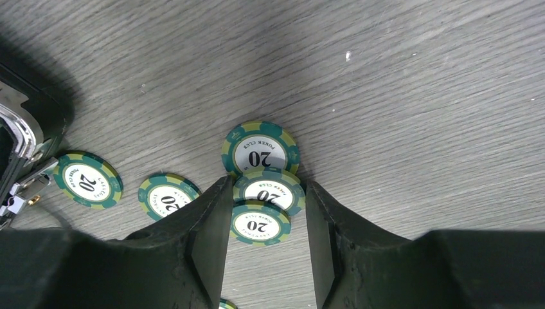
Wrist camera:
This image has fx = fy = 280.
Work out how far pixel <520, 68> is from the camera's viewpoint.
It's 11.2 centimetres away.
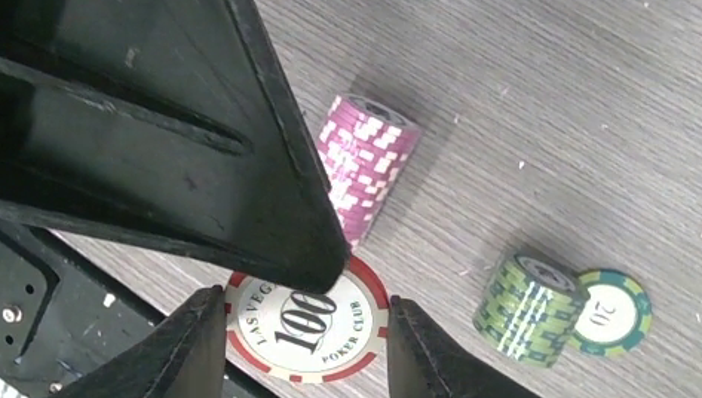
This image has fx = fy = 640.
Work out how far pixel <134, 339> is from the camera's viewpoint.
It's 36.0 centimetres away.
